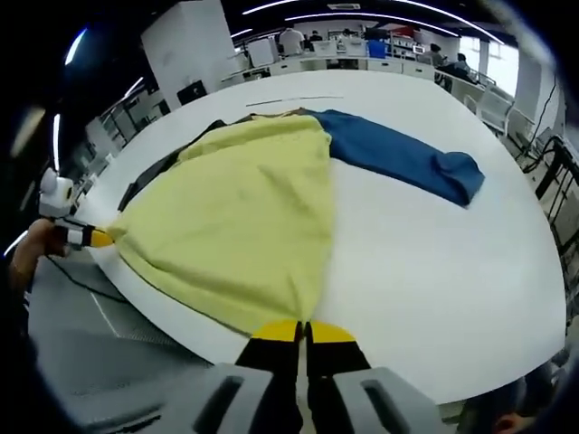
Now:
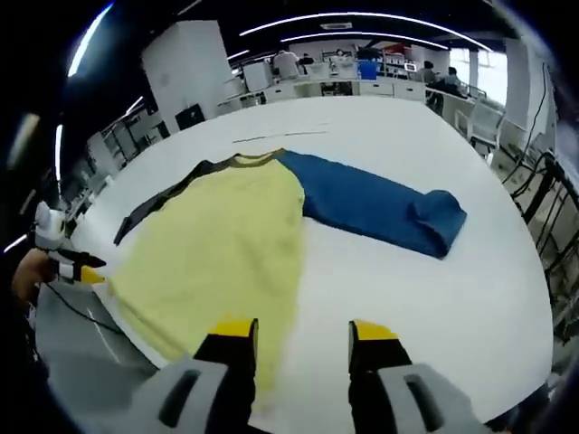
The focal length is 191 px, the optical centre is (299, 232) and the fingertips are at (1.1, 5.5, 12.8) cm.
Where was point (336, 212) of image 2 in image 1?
[363, 156]
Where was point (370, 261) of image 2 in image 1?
[401, 200]
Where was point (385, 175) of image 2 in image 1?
[407, 133]
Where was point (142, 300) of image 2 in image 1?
[155, 243]
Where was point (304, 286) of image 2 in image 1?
[337, 217]
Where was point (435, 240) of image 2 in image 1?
[458, 191]
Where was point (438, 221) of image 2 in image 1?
[460, 176]
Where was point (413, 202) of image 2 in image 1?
[435, 157]
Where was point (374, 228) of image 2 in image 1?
[400, 172]
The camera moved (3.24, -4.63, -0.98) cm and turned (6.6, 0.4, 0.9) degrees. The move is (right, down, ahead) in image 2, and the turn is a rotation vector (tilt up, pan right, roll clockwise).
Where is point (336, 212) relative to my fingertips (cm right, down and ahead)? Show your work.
Match in image 1: (363, 156)
Lens distortion: too large to triangulate
Estimated depth ~ 24.6 cm
Right of the camera ~ 5.0 cm
Down from the camera ~ -2.5 cm
Offset = (right, down, depth) - fingertips = (5.0, -2.5, 24.6) - (1.1, 5.5, 12.8) = (3.9, -8.0, 11.8) cm
Between the fingers? no
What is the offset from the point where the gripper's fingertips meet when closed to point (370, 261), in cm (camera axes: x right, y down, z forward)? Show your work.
Match in image 1: (401, 200)
Lens distortion: too large to triangulate
Estimated depth ~ 19.5 cm
Right of the camera ~ 7.7 cm
Down from the camera ~ 3.2 cm
Offset = (right, down, depth) - fingertips = (7.7, 3.2, 19.5) - (1.1, 5.5, 12.8) = (6.6, -2.3, 6.7) cm
Between the fingers? no
